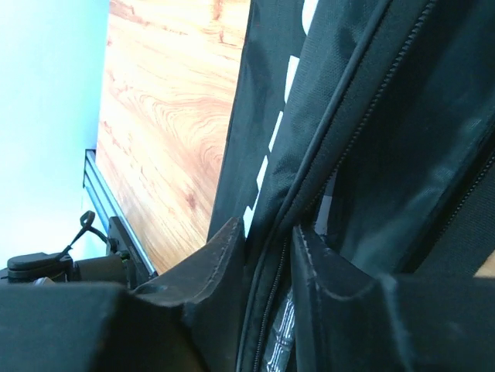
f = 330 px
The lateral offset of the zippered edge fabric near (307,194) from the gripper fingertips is 2.0 centimeters right.
